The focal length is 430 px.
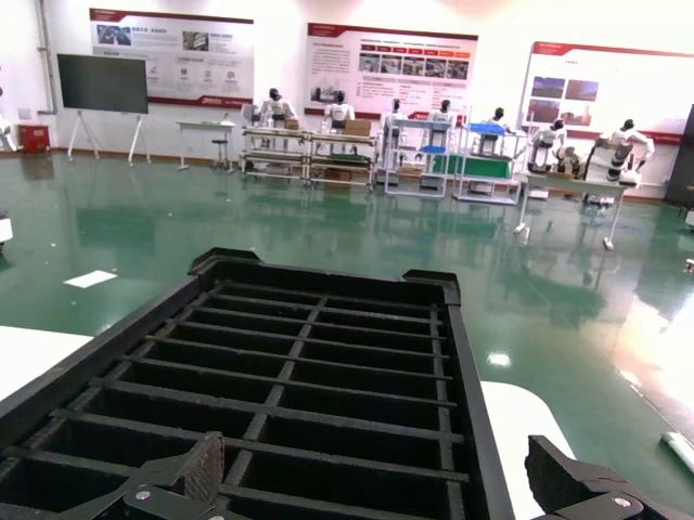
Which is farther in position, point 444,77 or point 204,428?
point 444,77

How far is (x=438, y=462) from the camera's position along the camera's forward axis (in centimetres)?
29.5

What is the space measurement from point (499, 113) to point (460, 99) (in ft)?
1.983

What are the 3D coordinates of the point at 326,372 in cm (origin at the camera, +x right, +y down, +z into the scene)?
(-2.1, 10.2, 39.5)

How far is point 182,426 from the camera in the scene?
13.34 inches

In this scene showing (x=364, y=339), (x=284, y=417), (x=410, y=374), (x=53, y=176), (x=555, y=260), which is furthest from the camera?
(x=53, y=176)

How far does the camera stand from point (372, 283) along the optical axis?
555 millimetres

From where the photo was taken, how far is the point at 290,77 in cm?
629.1

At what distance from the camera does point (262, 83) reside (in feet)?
20.754

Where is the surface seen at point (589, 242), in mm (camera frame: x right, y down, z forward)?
(2598, -223, 4567)

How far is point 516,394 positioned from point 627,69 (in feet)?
23.016

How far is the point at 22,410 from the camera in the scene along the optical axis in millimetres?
286

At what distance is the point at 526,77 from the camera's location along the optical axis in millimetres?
6078

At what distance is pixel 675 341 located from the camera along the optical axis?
2.577 metres

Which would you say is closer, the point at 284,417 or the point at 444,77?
the point at 284,417

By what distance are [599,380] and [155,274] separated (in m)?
2.636

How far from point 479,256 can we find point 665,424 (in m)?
2.152
